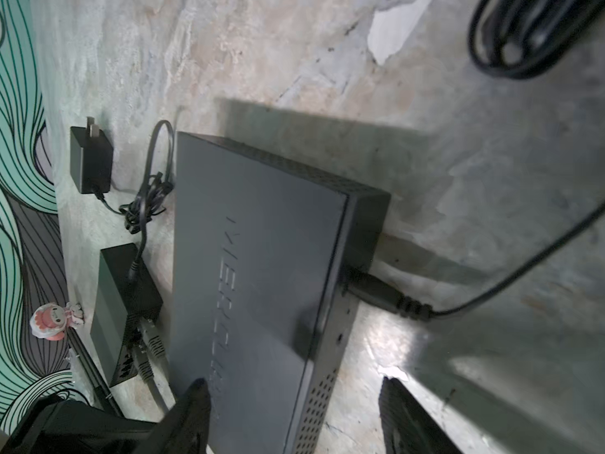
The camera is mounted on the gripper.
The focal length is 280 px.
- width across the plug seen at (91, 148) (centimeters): 3.9
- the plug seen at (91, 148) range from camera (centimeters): 25.2
